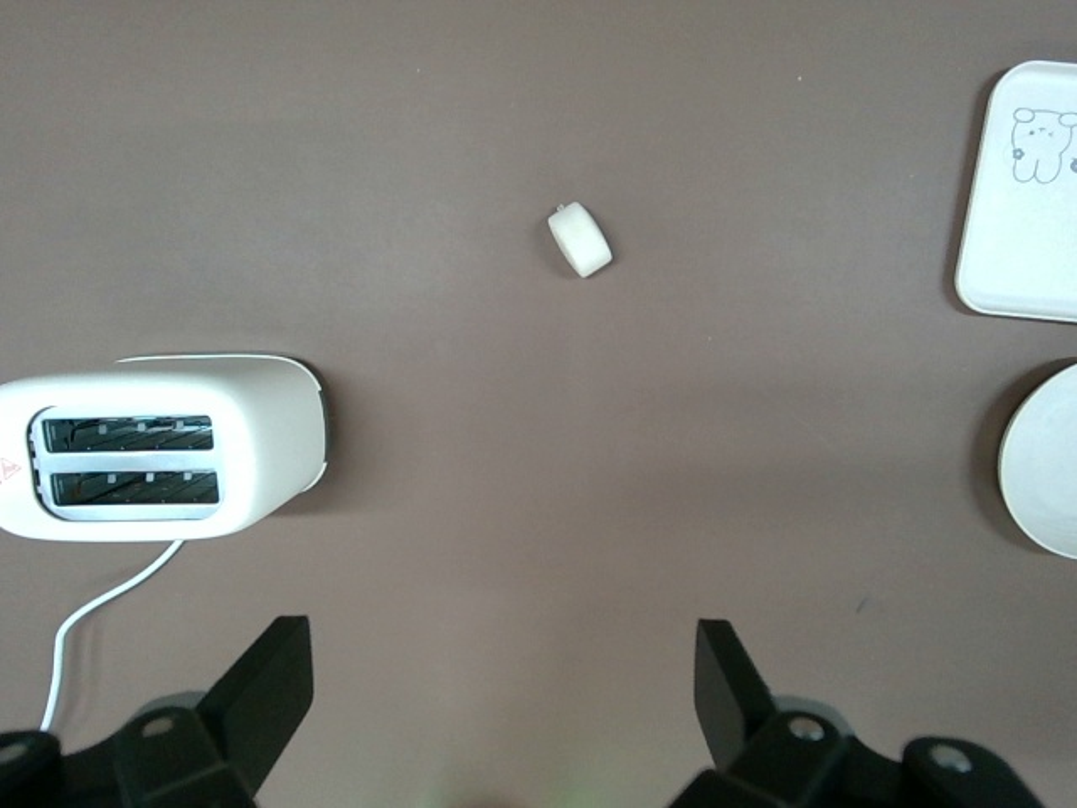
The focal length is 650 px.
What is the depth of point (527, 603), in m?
0.666
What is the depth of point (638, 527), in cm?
65.2
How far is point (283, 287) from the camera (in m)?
0.619
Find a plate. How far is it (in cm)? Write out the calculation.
Position in the image: (1037, 458)
Opposite edges: (1038, 389), (1038, 542)
Apparent span = 542 - 389 = 153 px
True span: about 14.9 cm
Distance from the camera = focal length * true span / apparent span = 650 * 14.9 / 153 = 63.3 cm
